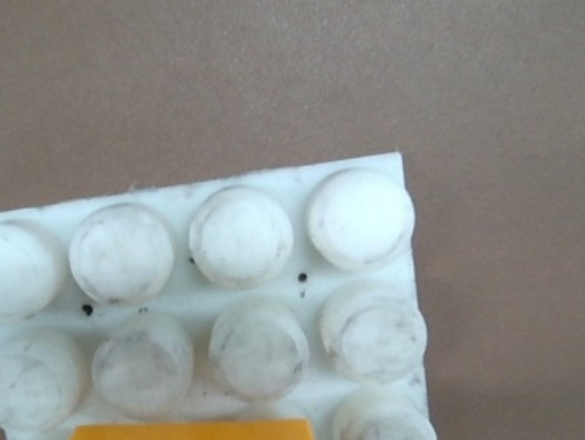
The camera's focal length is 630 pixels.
**quick q: the spot at [294, 269] under 25 cm from the cam?**
Yes

**What is the depth value of the spot at [485, 86] (centimetres)? A rough figure will do. Digits only.**
19

**How far does the camera sit from the spot at [7, 89] (centimetres)? A rough figure will do. Digits only.**
17

**At what distance from the camera does the spot at [537, 397] appear (centimetres)? A rough figure will do. Digits only.**
19

